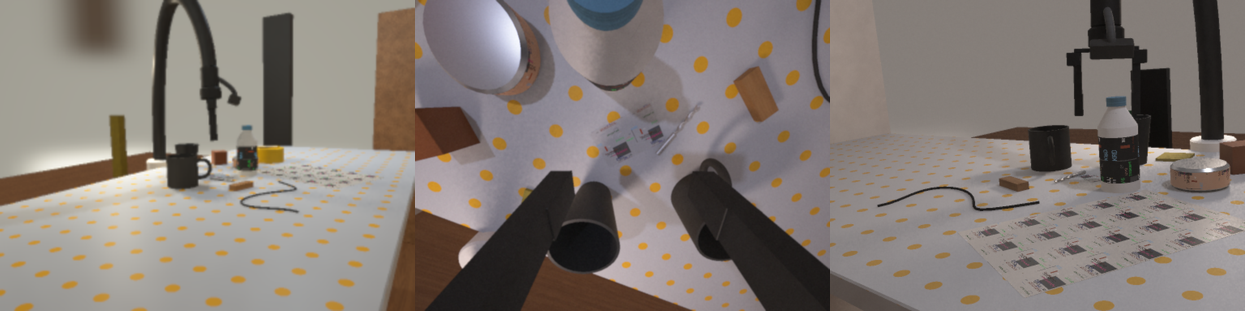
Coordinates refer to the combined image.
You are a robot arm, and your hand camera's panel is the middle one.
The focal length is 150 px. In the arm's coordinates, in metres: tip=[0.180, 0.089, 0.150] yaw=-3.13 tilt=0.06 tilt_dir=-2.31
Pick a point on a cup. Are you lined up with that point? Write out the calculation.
Cup: pixel (585, 238)
Going straight down, the gripper lands at: (623, 144)
Gap right in the image ≈ -0.049 m
Gap up in the image ≈ -0.107 m
Image right, in the arm's axes = (cos(yaw), sin(yaw)) = (cos(-3.13), sin(-3.13)) = (-1.000, -0.012)
Image up, in the arm's axes = (-sin(yaw), cos(yaw)) = (0.012, -1.000)
Move = gap right × image right + gap up × image up = -0.049 × (-1.000, -0.012) + (-0.107) × (0.012, -1.000) = (0.048, 0.108) m
Goal = tip + move = (0.180, 0.089) + (0.048, 0.108) = (0.228, 0.197) m
Distance to move = √(0.048² + 0.108²) = 0.118 m
Lined up (within 0.02 m)? 0.118 ≥ 0.02, so no
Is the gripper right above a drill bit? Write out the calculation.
Drill bit: pixel (678, 130)
Going straight down, the gripper lands at: (623, 144)
Gap right in the image ≈ 0.070 m
Gap up in the image ≈ 0.020 m
Image right, in the arm's axes = (cos(yaw), sin(yaw)) = (cos(-3.13), sin(-3.13)) = (-1.000, -0.012)
Image up, in the arm's axes = (-sin(yaw), cos(yaw)) = (0.012, -1.000)
Move = gap right × image right + gap up × image up = 0.070 × (-1.000, -0.012) + 0.020 × (0.012, -1.000) = (-0.070, -0.021) m
Goal = tip + move = (0.180, 0.089) + (-0.070, -0.021) = (0.110, 0.068) m
Distance to move = √((-0.070)² + (-0.021)²) = 0.073 m
Lined up (within 0.02 m)? 0.073 ≥ 0.02, so no
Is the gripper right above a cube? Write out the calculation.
Cube: pixel (441, 131)
Going straight down, the gripper lands at: (623, 144)
Gap right in the image ≈ -0.188 m
Gap up in the image ≈ 0.025 m
Image right, in the arm's axes = (cos(yaw), sin(yaw)) = (cos(-3.13), sin(-3.13)) = (-1.000, -0.012)
Image up, in the arm's axes = (-sin(yaw), cos(yaw)) = (0.012, -1.000)
Move = gap right × image right + gap up × image up = -0.188 × (-1.000, -0.012) + 0.025 × (0.012, -1.000) = (0.188, -0.023) m
Goal = tip + move = (0.180, 0.089) + (0.188, -0.023) = (0.368, 0.066) m
Distance to move = √(0.188² + (-0.023)²) = 0.189 m
Lined up (within 0.02 m)? 0.189 ≥ 0.02, so no
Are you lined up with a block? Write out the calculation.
Block: pixel (756, 94)
Going straight down, the gripper lands at: (623, 144)
Gap right in the image ≈ 0.157 m
Gap up in the image ≈ 0.063 m
Image right, in the arm's axes = (cos(yaw), sin(yaw)) = (cos(-3.13), sin(-3.13)) = (-1.000, -0.012)
Image up, in the arm's axes = (-sin(yaw), cos(yaw)) = (0.012, -1.000)
Move = gap right × image right + gap up × image up = 0.157 × (-1.000, -0.012) + 0.063 × (0.012, -1.000) = (-0.156, -0.065) m
Goal = tip + move = (0.180, 0.089) + (-0.156, -0.065) = (0.024, 0.024) m
Distance to move = √((-0.156)² + (-0.065)²) = 0.169 m
Lined up (within 0.02 m)? 0.169 ≥ 0.02, so no
